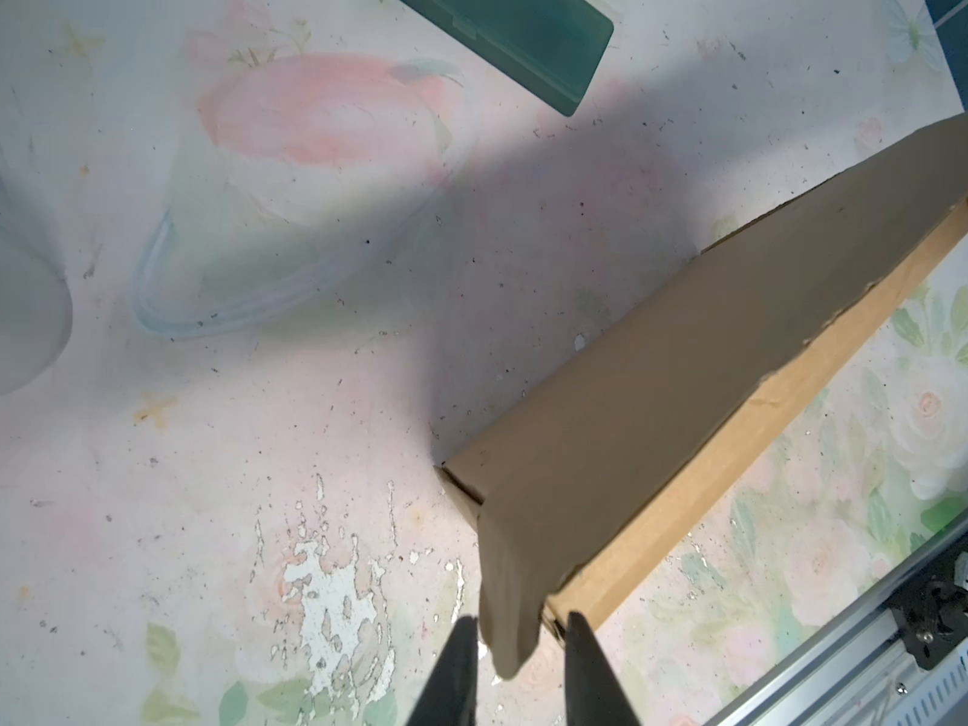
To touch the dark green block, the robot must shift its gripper two centimetres right, seventeen centimetres up and thirty-three centimetres forward.
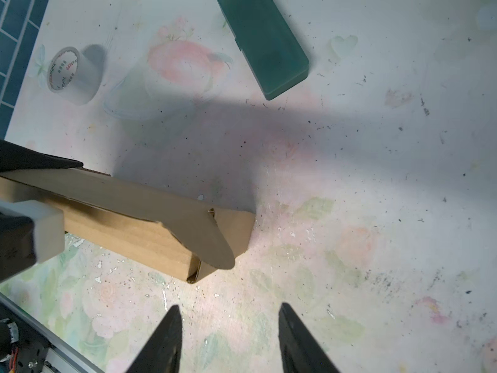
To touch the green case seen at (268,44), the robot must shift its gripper seven centimetres right, thirteen centimetres up and thirty-one centimetres forward.
